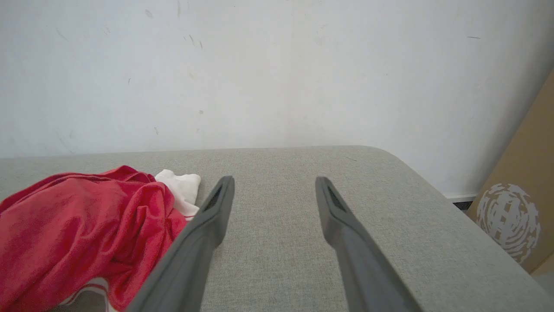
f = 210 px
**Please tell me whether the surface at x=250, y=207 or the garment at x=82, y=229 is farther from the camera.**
The surface at x=250, y=207.

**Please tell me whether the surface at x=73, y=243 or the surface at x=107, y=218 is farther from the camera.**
The surface at x=107, y=218.

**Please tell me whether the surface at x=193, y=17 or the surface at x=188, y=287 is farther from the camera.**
The surface at x=193, y=17.

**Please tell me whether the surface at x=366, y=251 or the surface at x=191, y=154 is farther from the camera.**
The surface at x=191, y=154.

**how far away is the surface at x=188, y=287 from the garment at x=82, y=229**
About 0.153 m.

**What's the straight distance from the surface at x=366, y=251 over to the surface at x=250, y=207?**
About 0.223 m.

